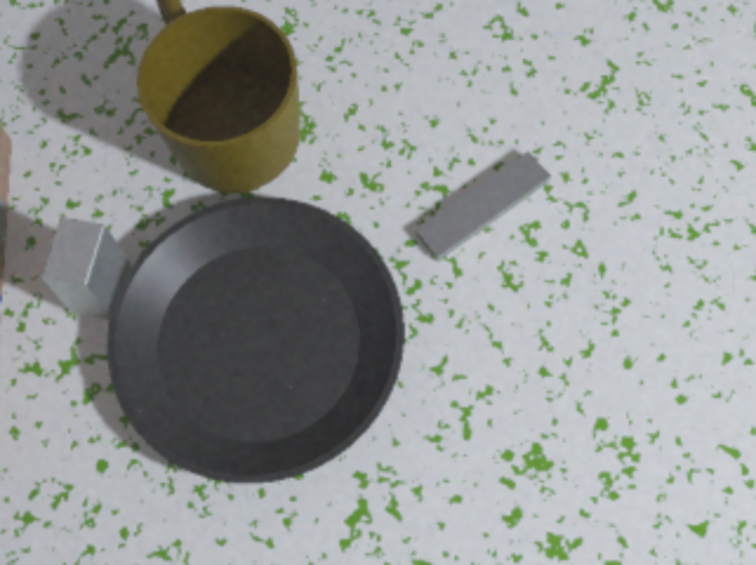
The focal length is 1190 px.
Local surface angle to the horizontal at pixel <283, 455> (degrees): 34 deg
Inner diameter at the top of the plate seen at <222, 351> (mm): 138 millimeters
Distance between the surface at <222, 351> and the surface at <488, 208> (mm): 152 millimeters
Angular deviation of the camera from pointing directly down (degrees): 20 deg
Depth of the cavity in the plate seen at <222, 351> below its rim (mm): 13 millimeters
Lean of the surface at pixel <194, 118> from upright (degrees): 89 deg
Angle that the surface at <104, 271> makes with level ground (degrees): 90 deg
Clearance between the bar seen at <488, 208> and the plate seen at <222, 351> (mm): 26 millimeters
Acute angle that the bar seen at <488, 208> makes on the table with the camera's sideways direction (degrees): 37 deg
